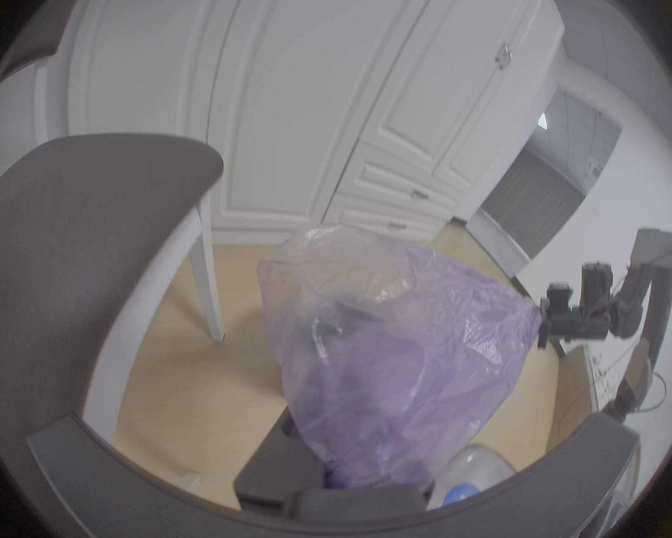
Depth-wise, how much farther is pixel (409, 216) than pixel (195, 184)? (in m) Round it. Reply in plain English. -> From the viewpoint, pixel (409, 216) is farther than pixel (195, 184) by approximately 0.75 metres.
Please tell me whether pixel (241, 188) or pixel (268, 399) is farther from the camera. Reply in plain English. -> Of pixel (241, 188) and pixel (268, 399), the one sitting further away is pixel (241, 188).
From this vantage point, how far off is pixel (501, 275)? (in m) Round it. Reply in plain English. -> Pixel (501, 275) is at a depth of 1.74 metres.
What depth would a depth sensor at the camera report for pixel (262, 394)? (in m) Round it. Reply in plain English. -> The camera sees pixel (262, 394) at a depth of 0.38 metres.
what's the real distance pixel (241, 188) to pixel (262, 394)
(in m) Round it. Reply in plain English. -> Going straight from pixel (241, 188) to pixel (262, 394) covers 0.54 metres.
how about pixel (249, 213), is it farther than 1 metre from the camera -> no
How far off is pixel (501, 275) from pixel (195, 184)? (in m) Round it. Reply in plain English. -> Pixel (195, 184) and pixel (501, 275) sit about 2.54 metres from each other.
